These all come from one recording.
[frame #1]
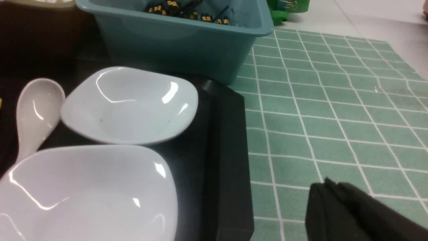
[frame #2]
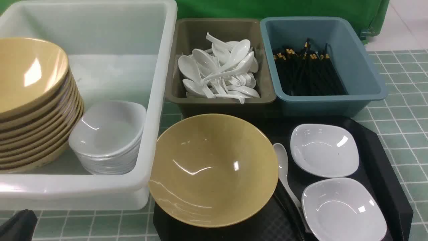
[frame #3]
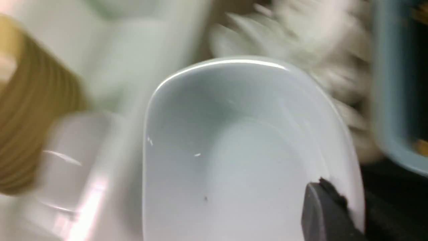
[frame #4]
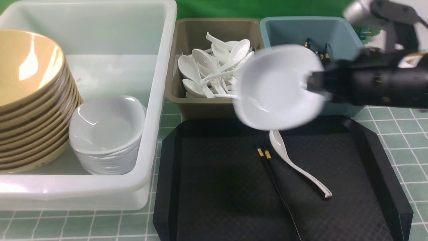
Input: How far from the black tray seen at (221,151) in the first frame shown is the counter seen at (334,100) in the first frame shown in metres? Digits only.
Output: 0.235
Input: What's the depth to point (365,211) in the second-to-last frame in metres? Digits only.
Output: 0.091
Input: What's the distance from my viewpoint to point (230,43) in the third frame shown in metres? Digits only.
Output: 0.379
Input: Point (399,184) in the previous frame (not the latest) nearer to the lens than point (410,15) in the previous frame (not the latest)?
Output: Yes.
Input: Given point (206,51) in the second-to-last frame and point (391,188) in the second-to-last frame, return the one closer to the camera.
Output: point (391,188) in the second-to-last frame
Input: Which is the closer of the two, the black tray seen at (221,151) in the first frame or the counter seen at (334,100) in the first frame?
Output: black tray
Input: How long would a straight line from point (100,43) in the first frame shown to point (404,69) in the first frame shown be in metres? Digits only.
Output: 0.527
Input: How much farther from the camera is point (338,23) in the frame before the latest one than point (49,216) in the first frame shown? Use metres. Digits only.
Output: 0.092
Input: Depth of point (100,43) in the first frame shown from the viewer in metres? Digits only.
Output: 0.468
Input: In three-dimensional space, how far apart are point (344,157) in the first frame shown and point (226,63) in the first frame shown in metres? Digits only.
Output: 0.187
